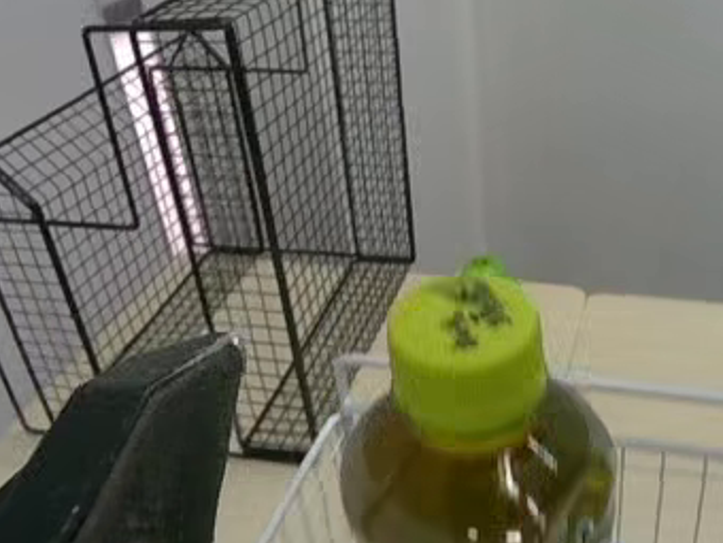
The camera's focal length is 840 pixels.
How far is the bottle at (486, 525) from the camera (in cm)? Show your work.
Physical size ≈ 5.8 cm
Endpoints: (349, 525), (613, 525)
Size in pixels = 613 − 349 = 264 px
Distance from the camera = focal length × physical size / size in pixels = 840 × 5.8 / 264 = 18.5 cm
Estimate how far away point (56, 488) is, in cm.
6.5
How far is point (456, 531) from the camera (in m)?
0.169
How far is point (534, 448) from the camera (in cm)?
17.2
